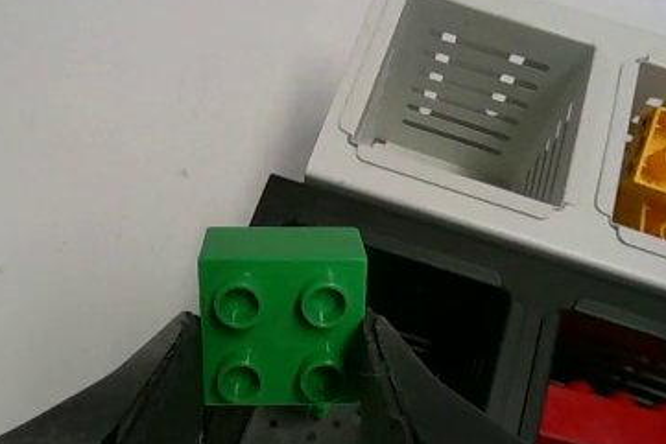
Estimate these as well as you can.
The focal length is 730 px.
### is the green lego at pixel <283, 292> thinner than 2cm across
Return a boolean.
false

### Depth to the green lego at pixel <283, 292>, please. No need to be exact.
13cm

